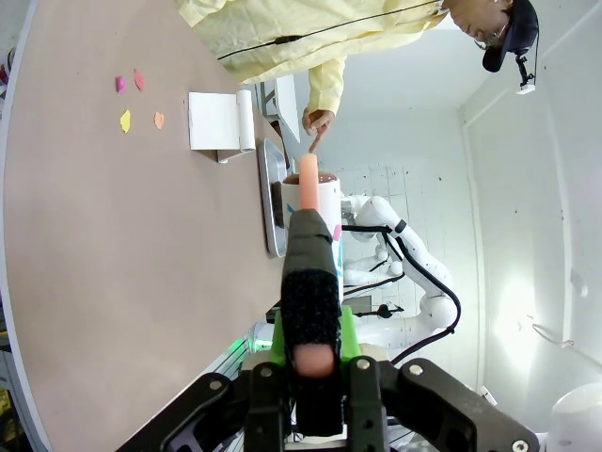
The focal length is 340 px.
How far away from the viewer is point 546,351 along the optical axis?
217.3 centimetres

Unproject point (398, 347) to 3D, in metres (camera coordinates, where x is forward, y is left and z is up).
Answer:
(1.124, -0.317, -0.361)

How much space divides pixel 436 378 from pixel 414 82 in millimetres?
3621

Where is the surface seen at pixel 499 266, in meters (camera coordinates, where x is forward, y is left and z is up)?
(3.103, -1.960, -0.238)

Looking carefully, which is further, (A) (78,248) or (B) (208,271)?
(B) (208,271)

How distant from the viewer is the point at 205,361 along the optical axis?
1.636 feet

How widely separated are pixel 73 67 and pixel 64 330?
24.9 centimetres

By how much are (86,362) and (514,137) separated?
10.347ft

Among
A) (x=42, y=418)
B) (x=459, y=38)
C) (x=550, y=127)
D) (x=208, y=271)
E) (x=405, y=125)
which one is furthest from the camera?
(x=405, y=125)

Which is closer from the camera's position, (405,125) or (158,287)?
(158,287)

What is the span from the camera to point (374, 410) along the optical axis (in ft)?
0.272

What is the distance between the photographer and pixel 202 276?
530 mm

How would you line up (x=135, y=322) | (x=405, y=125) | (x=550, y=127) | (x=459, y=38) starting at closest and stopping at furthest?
(x=135, y=322) < (x=550, y=127) < (x=459, y=38) < (x=405, y=125)

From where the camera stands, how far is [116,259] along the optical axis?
0.319 meters

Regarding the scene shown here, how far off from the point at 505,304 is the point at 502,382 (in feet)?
2.832

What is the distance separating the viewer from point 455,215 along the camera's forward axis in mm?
3635

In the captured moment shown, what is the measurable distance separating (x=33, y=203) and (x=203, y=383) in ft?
0.769

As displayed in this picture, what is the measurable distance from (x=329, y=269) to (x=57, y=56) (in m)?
0.323

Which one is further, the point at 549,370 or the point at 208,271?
the point at 549,370

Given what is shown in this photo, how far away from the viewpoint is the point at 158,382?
0.365 m

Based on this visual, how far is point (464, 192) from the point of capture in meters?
3.613

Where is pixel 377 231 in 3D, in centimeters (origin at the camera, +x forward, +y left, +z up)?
(107.9, -22.6, 4.1)

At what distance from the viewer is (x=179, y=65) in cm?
47.4
